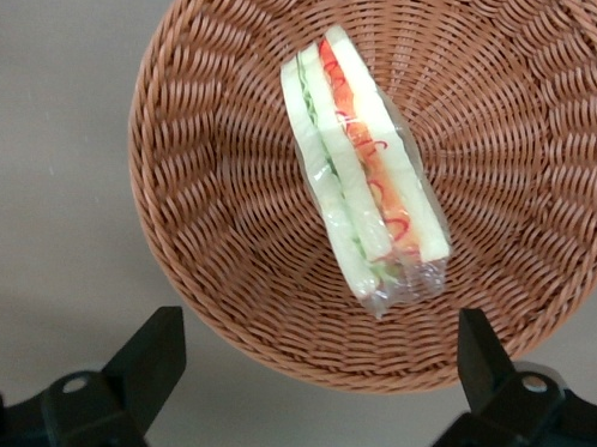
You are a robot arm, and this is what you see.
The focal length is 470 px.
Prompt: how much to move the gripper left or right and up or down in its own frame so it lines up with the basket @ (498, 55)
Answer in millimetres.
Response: Right: 99 mm; up: 99 mm

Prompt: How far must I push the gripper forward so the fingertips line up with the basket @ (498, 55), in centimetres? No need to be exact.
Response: Approximately 14 cm

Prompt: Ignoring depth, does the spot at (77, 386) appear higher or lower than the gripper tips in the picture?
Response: Lower

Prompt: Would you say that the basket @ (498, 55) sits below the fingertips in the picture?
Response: No

